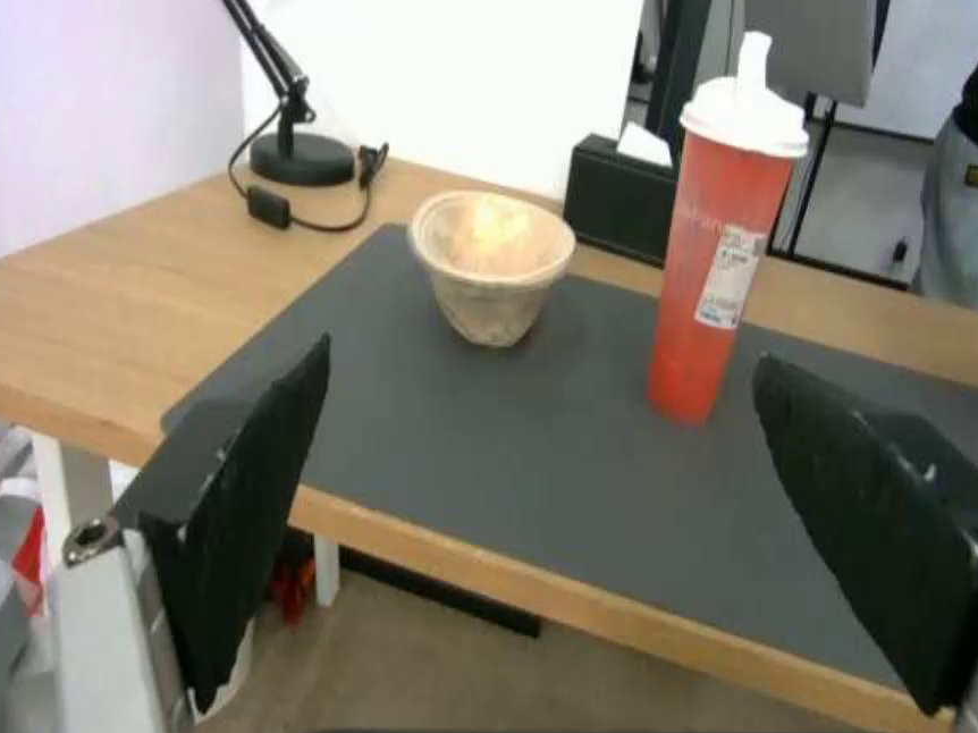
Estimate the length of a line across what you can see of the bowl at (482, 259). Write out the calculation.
Actual size ≈ 13.3 cm
Endpoints: (414, 218), (545, 298)
Apparent size = sqrt((545 - 414)^2 + (298 - 218)^2) = 153 px
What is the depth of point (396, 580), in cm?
141.5
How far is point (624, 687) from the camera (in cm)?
130.9
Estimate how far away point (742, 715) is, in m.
1.297
